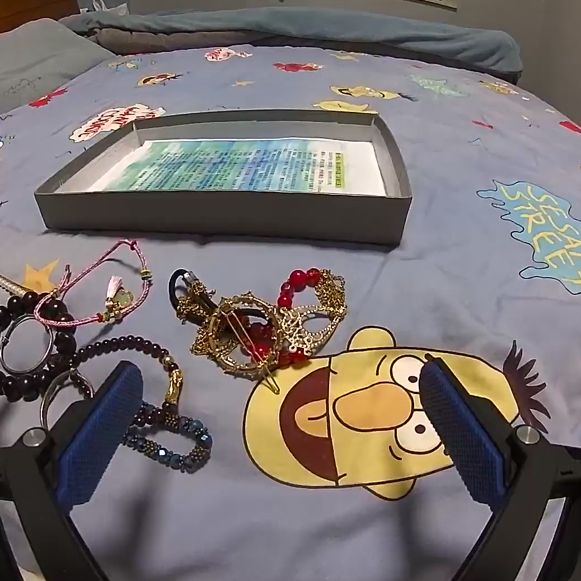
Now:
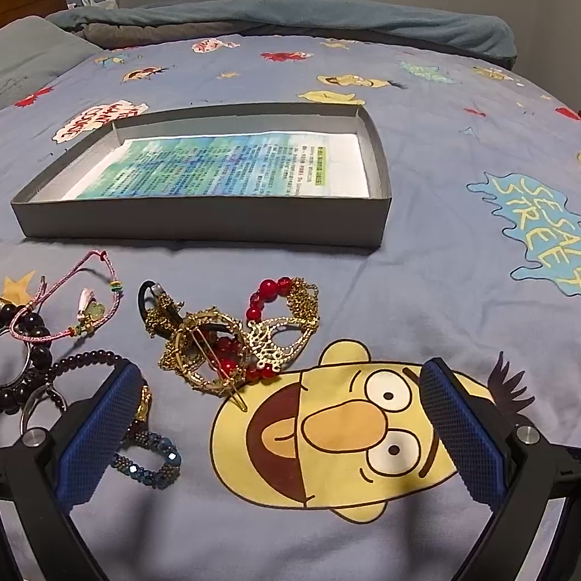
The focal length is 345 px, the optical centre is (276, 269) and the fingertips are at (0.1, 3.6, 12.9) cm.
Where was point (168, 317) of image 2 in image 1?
[201, 303]
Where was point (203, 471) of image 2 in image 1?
[235, 453]
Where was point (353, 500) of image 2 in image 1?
[383, 477]
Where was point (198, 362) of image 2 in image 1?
[230, 347]
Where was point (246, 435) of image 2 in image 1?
[279, 416]
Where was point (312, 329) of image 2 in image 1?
[340, 317]
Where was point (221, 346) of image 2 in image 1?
[254, 331]
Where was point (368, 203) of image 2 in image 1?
[390, 201]
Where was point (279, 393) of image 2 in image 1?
[309, 376]
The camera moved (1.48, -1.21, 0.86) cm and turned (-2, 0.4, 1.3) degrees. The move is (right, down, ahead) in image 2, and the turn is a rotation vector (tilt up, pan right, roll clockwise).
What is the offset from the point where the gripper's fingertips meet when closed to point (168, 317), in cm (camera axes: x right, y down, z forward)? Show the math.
Match in image 1: (201, 303)
Lens distortion: too large to triangulate
Depth by eye ≈ 17.4 cm
Right of the camera ≈ -5.6 cm
Down from the camera ≈ 2.5 cm
Offset = (right, down, depth) − fingertips = (-5.6, 2.5, 17.4) − (0.1, 3.6, 12.9) = (-5.7, -1.1, 4.5) cm
Is that point where the fingertips would close? no
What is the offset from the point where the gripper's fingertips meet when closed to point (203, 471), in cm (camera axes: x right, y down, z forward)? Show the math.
Match in image 1: (235, 453)
Lens distortion: too large to triangulate
Depth by eye ≈ 13.1 cm
Right of the camera ≈ -3.2 cm
Down from the camera ≈ 8.9 cm
Offset = (right, down, depth) − fingertips = (-3.2, 8.9, 13.1) − (0.1, 3.6, 12.9) = (-3.3, 5.3, 0.2) cm
Is that point where the fingertips would close? no
